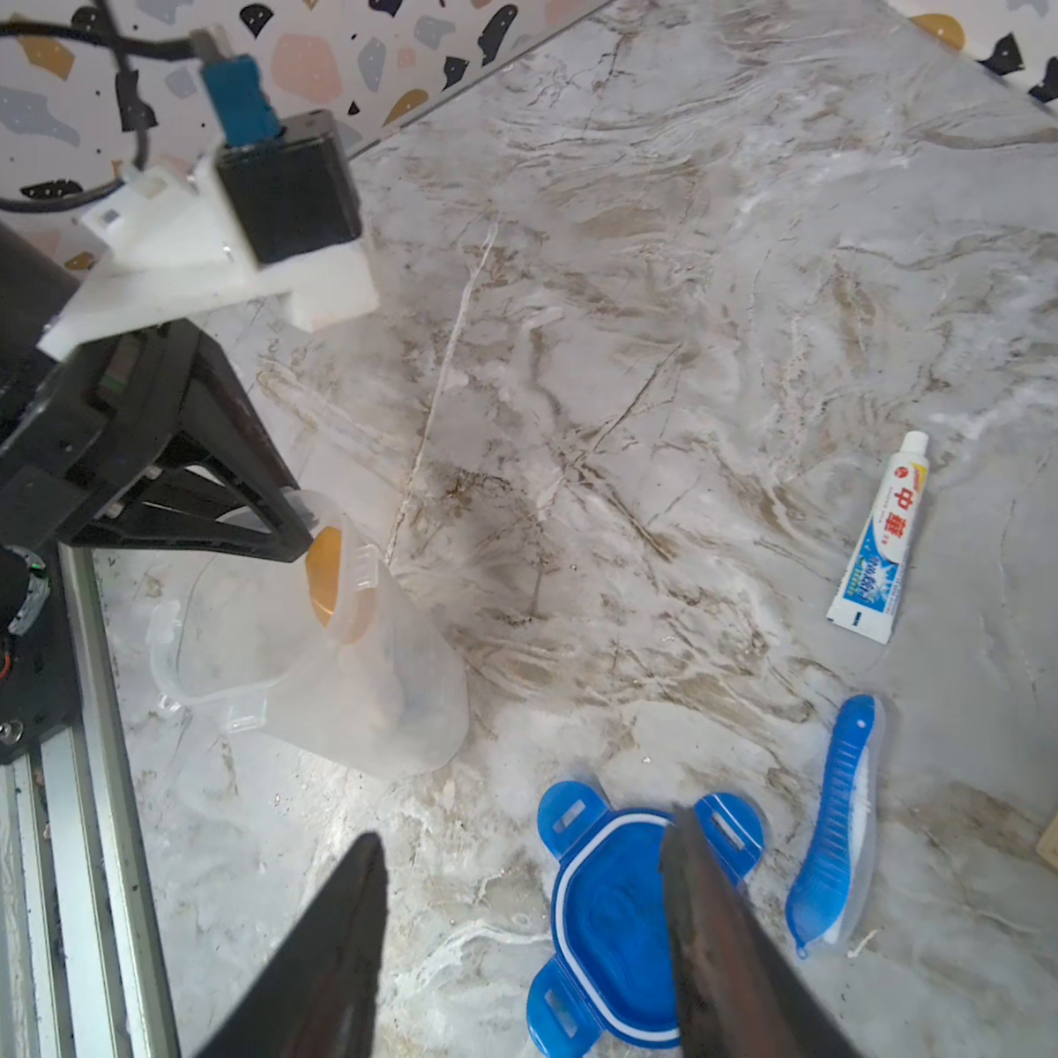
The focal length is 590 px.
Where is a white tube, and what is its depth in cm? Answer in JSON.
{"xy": [869, 592], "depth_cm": 30.0}
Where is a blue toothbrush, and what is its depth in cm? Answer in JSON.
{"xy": [829, 894], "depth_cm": 25.1}
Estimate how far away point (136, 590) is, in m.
0.394
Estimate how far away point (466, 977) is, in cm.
27.9
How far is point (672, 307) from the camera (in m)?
0.395
